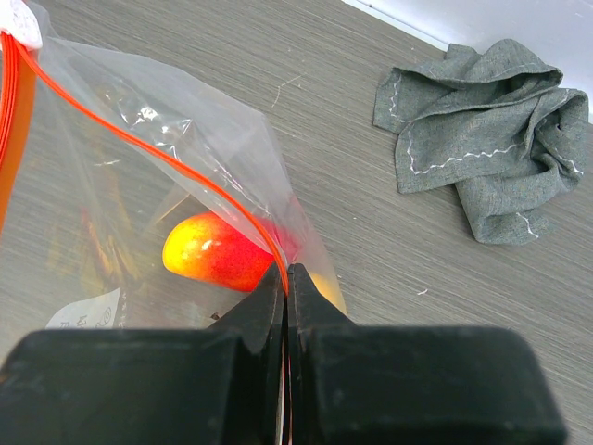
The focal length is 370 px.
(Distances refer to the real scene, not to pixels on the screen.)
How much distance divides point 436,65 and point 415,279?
0.828 feet

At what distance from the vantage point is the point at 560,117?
1.274 ft

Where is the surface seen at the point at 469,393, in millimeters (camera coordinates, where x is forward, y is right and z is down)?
(30, 15, 14)

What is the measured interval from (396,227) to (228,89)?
0.777 ft

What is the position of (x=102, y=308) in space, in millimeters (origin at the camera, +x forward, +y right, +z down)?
(320, -168, 72)

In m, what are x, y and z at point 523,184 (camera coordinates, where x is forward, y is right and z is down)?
(0.379, 0.243, -0.045)

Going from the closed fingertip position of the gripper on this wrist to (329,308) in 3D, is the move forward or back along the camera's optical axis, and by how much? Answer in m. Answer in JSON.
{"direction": "back", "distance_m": 0.055}

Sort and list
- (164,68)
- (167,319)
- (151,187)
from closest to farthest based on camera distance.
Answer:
1. (167,319)
2. (151,187)
3. (164,68)

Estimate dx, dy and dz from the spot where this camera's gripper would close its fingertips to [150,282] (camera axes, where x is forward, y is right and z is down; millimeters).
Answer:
(183, -127, 33)

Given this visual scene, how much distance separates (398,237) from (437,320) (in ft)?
0.298

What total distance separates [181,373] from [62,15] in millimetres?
502

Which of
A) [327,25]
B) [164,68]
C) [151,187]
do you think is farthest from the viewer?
[327,25]

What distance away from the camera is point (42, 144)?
0.353 m

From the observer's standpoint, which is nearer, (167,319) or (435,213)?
(167,319)

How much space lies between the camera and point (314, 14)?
450 mm

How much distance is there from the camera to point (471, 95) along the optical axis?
1.341 feet

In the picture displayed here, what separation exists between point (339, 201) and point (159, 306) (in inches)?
8.03

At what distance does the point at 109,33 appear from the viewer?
0.399 meters

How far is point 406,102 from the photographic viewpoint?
1.405ft

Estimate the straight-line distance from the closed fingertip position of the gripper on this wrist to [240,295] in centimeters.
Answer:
20.3

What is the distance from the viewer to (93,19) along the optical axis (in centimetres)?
40.1

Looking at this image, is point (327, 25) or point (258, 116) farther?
point (327, 25)

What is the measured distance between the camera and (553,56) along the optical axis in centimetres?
44.8

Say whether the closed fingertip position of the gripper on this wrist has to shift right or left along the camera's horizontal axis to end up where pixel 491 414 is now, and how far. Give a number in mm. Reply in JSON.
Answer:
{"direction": "right", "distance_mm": 18}

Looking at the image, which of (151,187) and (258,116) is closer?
(151,187)

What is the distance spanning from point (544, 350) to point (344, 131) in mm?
312

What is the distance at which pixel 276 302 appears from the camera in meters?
0.100
